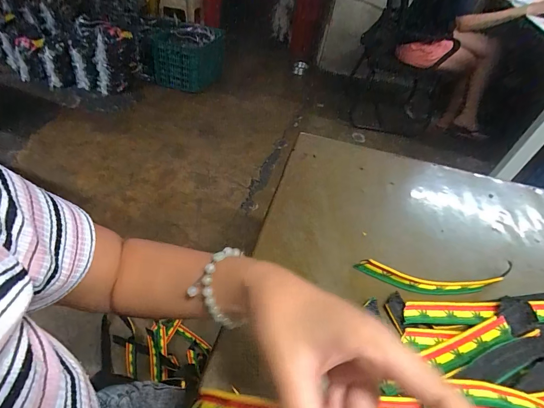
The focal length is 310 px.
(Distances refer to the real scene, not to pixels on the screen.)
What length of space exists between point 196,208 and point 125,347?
0.69 metres

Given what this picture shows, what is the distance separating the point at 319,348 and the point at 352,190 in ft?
1.30

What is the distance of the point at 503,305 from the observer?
394 mm

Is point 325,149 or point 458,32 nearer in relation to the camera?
point 325,149

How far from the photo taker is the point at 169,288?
261mm

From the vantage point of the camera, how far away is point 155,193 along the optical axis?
1523 mm

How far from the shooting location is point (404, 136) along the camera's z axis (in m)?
2.39

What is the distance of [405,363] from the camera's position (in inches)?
6.06

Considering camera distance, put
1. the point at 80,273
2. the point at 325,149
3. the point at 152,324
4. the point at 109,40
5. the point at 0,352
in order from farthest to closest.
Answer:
1. the point at 109,40
2. the point at 152,324
3. the point at 325,149
4. the point at 80,273
5. the point at 0,352

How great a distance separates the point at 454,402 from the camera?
0.14 m

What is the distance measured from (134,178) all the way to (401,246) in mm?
1462

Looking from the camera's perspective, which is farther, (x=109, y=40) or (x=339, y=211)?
(x=109, y=40)

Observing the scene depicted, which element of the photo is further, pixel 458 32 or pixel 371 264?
pixel 458 32

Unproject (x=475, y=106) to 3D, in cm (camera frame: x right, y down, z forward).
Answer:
(124.1, -60.4, 209.8)

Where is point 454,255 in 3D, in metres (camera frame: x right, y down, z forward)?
(0.250, 0.071, 0.468)

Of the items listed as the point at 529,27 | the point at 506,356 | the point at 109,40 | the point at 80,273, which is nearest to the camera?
the point at 80,273

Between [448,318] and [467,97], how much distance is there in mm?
2104

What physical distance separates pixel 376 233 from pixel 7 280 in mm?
432

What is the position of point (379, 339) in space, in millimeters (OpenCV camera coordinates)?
(51, 67, 160)

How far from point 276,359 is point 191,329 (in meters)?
0.95

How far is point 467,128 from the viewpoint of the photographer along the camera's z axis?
2225 mm

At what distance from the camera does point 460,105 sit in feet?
6.94

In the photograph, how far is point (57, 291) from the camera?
22.0 centimetres
